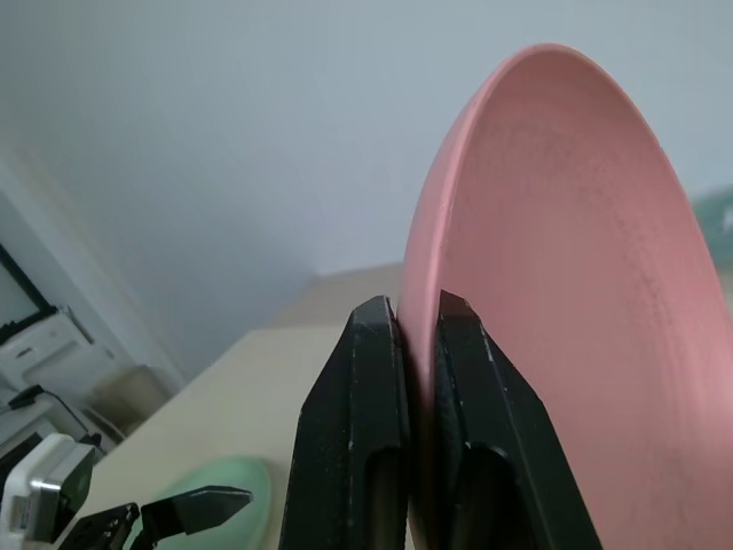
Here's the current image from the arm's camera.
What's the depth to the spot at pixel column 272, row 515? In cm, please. about 39.2 cm
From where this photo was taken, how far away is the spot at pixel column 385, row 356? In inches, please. about 2.7 in
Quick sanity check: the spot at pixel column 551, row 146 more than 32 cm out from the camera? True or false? false
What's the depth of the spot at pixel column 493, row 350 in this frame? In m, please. about 0.068 m
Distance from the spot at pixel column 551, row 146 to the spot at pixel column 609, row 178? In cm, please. about 4.0 cm
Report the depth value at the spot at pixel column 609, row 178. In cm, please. about 17.6 cm
